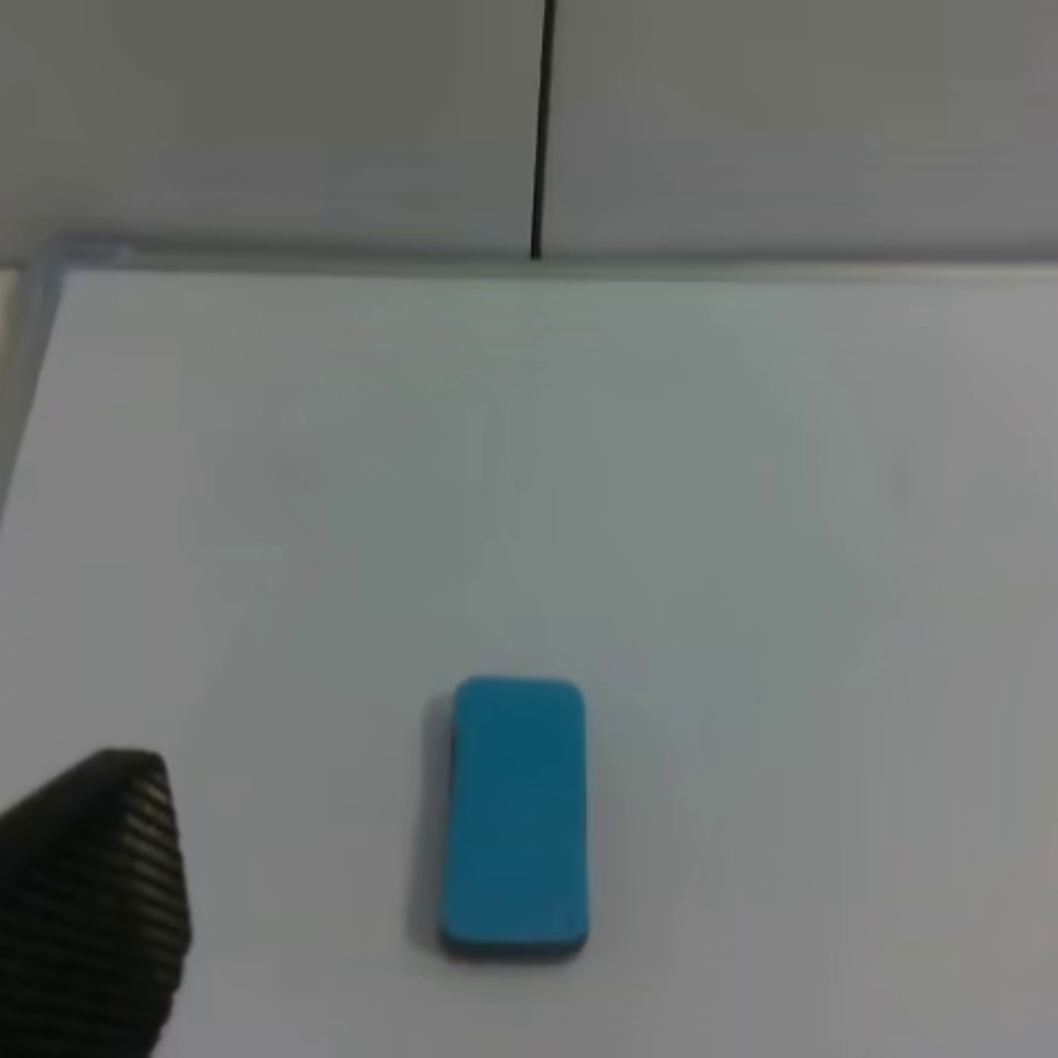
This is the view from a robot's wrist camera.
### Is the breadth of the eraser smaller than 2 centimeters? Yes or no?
no

